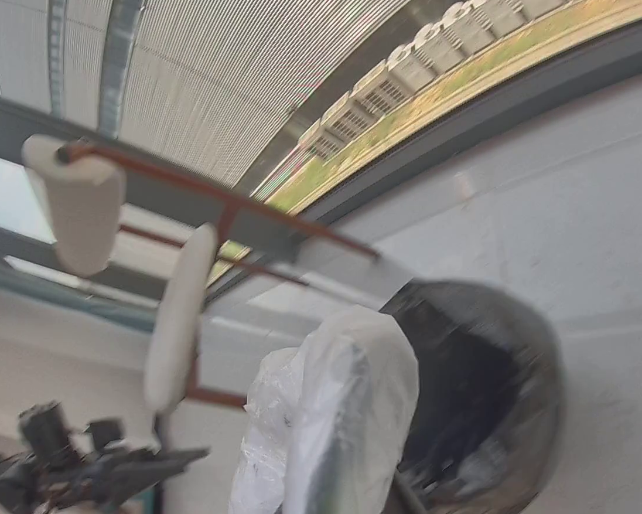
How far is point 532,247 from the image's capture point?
46.8 centimetres

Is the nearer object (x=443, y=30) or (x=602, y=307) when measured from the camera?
(x=602, y=307)

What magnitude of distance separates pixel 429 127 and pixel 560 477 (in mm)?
753

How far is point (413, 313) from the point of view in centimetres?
32.4

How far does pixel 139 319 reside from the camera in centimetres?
257.0

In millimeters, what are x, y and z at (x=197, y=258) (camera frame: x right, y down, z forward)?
(-213, -2, 510)

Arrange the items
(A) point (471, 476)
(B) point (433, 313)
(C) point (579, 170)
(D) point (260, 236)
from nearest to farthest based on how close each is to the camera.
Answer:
(A) point (471, 476) < (B) point (433, 313) < (C) point (579, 170) < (D) point (260, 236)

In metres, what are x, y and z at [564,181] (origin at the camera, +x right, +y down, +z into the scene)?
(0.437, -0.154, 0.452)

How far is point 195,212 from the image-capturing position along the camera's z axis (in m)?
0.98

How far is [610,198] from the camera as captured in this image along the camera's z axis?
1.221 feet

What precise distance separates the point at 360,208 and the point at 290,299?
0.44 m

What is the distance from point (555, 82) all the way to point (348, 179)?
23.84 inches

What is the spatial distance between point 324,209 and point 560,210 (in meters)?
0.70

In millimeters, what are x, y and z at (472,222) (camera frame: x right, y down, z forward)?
(318, -80, 600)

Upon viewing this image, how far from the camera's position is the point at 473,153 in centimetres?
64.0

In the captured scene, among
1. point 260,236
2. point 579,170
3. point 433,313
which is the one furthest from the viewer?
point 260,236

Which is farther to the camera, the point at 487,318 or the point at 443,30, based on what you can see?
the point at 443,30

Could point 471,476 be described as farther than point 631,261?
No

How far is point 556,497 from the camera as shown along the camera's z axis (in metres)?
0.26

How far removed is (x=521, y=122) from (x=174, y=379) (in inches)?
31.25

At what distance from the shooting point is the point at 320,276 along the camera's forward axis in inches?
39.66

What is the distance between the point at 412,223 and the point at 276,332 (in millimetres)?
680

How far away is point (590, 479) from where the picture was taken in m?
0.24
